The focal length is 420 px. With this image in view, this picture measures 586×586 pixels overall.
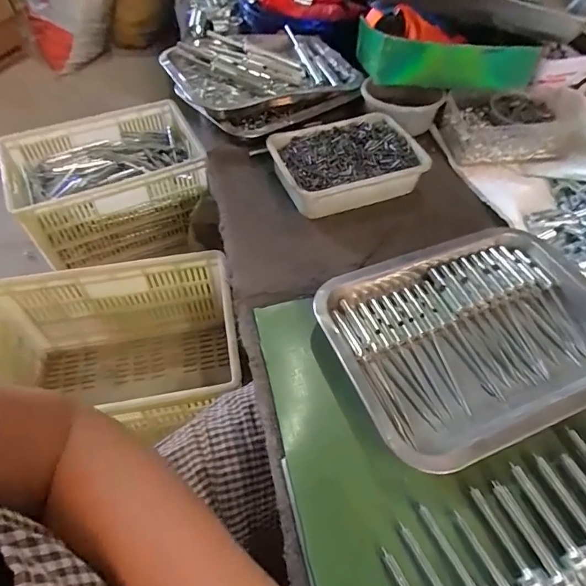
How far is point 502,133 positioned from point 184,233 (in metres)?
0.845

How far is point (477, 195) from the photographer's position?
539mm

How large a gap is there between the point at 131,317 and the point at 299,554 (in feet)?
2.536

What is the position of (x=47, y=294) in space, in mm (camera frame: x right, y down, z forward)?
(-485, 4, 839)

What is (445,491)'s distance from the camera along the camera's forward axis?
0.321m

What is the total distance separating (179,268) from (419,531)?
68.0 cm

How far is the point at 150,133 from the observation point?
1162mm

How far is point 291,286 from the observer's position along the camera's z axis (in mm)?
456

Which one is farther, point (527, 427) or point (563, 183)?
point (563, 183)

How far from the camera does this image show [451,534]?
30.4cm

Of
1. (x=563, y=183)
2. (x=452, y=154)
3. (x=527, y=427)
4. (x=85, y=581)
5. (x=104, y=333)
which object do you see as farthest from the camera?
(x=104, y=333)

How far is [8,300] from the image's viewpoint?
82.3 cm

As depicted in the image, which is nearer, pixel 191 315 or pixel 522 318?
pixel 522 318

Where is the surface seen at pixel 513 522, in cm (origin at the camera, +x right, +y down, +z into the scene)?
(15.4, 16.0, 29.6)

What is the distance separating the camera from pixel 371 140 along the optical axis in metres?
0.532

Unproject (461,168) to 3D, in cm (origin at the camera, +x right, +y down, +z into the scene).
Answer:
(22.9, -17.0, 57.9)

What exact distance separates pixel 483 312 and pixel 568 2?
57.6 centimetres

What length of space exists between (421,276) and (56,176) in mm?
1000

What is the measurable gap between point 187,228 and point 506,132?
834 millimetres

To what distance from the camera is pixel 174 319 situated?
1.013 m

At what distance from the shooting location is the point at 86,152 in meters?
1.102

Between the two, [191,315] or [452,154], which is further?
[191,315]

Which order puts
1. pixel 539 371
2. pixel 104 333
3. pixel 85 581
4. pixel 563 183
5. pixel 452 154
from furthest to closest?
pixel 104 333, pixel 452 154, pixel 563 183, pixel 539 371, pixel 85 581
